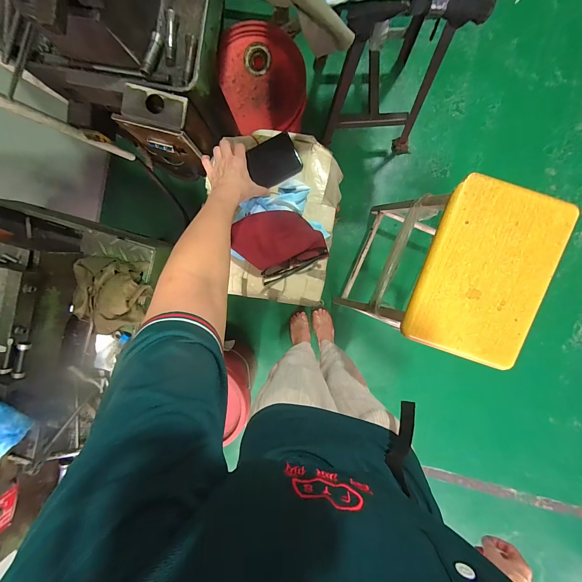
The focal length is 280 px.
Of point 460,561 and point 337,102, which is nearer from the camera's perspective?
point 460,561

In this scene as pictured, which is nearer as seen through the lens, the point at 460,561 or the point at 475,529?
the point at 460,561

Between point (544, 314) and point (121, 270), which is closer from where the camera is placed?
point (121, 270)

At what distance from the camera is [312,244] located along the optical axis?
20.84 inches

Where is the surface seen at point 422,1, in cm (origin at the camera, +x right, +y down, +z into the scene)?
(22.5, -49.7, 48.8)

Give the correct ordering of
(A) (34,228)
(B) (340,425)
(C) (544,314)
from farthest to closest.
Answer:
(C) (544,314), (A) (34,228), (B) (340,425)

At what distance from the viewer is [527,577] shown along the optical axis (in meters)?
0.440

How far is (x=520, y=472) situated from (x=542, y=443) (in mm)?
174

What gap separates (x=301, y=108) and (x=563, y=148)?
1.109 meters

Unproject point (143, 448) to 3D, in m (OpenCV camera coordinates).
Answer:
(-0.073, 0.078, 0.141)

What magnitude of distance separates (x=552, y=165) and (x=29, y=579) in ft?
5.452

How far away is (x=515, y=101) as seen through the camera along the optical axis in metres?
1.174

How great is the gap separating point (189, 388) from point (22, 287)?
43.5 cm

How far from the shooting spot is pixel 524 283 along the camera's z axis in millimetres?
506

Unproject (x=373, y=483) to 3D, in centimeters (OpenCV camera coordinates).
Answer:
(9.1, 21.2, 31.3)

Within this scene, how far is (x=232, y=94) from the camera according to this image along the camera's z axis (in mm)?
842

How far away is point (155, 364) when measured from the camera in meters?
0.185

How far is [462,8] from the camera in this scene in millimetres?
521

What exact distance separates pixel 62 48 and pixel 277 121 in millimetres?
490

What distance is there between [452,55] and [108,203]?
150.9cm

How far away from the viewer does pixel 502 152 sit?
120.9 centimetres

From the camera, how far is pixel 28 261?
17.63 inches

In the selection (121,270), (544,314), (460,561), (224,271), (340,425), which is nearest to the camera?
(460,561)
